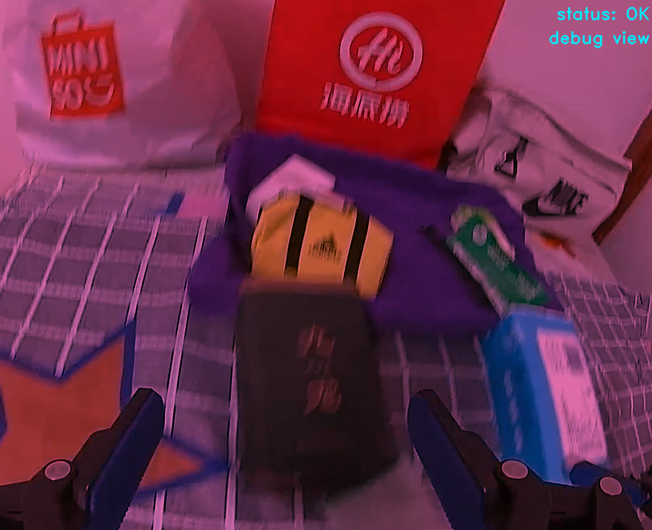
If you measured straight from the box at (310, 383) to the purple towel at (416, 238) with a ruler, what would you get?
About 24.3 centimetres.
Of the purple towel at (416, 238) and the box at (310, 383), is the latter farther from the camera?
Nope
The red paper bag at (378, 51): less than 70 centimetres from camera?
Yep
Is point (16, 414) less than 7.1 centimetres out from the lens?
Nope
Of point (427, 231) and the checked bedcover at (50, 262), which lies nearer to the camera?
The checked bedcover at (50, 262) is closer to the camera.
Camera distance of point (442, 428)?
That's 8.8 centimetres.
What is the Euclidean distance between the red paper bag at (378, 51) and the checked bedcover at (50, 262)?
36.7 centimetres
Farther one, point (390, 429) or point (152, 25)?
Point (152, 25) lies farther out.
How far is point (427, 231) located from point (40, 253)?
I'd say 38.4 centimetres.
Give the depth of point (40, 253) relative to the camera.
It's 25.0 centimetres away.
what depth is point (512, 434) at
Maybe 24.4 centimetres.
